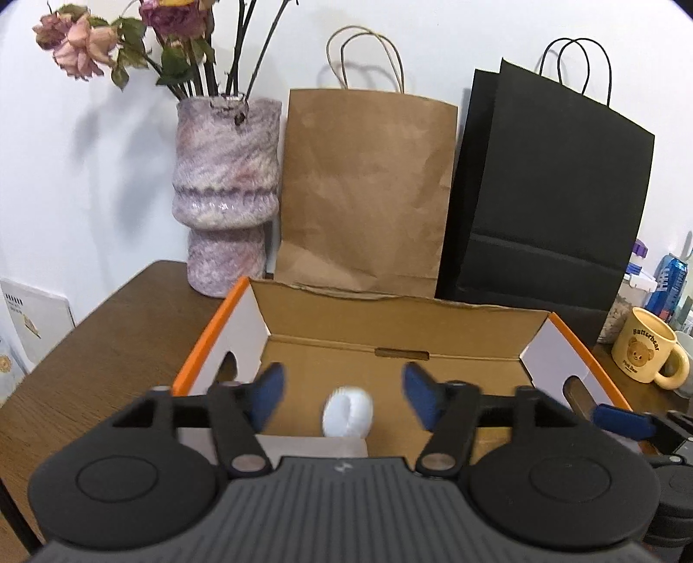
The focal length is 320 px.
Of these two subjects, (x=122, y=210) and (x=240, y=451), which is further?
(x=122, y=210)

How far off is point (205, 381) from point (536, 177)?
1.196 ft

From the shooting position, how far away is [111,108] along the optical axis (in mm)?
378

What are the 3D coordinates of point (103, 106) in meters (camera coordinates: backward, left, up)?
(-0.375, 0.420, 0.316)

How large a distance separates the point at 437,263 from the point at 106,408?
0.388m

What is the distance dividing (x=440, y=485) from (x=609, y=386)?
0.261m

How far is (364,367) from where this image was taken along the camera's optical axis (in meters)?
0.308

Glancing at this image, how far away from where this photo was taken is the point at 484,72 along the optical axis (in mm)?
295

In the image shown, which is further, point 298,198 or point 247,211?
point 298,198

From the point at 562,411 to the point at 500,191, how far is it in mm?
288

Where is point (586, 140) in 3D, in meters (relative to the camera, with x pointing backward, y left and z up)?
(-0.264, -0.277, 0.170)

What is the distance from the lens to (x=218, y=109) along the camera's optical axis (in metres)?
0.271

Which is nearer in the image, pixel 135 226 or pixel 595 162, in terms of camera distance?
pixel 595 162

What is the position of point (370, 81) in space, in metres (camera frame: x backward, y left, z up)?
(-0.357, -0.034, 0.270)

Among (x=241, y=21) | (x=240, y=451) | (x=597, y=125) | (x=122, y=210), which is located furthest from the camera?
(x=122, y=210)

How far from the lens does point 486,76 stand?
288mm

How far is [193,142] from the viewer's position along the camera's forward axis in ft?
0.945

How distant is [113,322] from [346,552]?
38.3 cm

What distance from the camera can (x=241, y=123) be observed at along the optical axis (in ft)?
0.931

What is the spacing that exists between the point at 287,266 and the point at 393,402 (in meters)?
0.223

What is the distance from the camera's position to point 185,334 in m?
0.315

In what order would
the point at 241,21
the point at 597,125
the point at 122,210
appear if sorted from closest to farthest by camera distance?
the point at 241,21, the point at 597,125, the point at 122,210

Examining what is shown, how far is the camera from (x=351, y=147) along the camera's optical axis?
34.9 cm
